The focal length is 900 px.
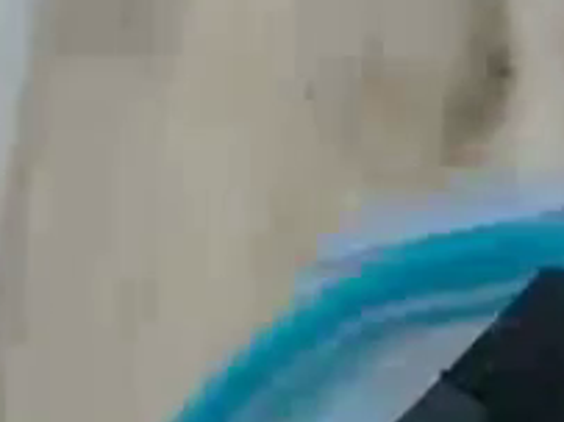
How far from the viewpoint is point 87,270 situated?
0.911 feet

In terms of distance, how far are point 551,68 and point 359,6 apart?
58 mm

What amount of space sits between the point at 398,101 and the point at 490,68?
27 millimetres

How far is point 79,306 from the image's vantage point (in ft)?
0.911

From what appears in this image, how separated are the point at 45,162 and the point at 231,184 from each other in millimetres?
62

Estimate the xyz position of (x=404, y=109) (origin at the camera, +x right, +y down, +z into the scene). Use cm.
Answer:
(3.3, -2.7, 24.2)

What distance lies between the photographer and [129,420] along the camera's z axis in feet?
0.871

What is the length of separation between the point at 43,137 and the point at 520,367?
9.30 inches

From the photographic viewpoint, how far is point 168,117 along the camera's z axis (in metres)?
0.273

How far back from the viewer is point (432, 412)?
7.1 centimetres

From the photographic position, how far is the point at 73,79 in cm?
29.0

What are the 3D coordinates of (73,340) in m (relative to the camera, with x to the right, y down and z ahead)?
(-0.056, 0.036, 0.277)

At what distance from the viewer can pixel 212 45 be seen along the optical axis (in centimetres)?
27.0

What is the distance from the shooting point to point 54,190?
28.7 cm

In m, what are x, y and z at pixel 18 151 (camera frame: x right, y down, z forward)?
(-0.076, -0.019, 0.295)

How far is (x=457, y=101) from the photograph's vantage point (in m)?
0.236

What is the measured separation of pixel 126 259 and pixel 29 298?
0.033m
